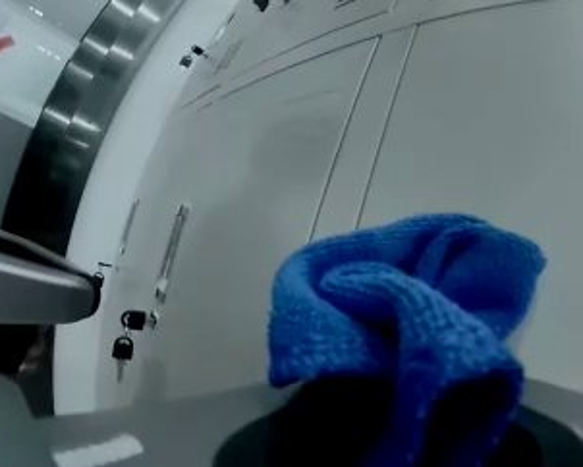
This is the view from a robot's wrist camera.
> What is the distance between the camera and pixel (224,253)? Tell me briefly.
From the viewpoint of this photo, pixel (224,253) is 24.7 cm away.
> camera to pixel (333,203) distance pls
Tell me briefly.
Seen from the camera, pixel (333,203) lies at a depth of 16.5 cm.
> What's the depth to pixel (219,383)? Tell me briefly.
From where the picture was taken, pixel (219,383) is about 21.1 cm away.
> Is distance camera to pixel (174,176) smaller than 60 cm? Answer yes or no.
Yes.
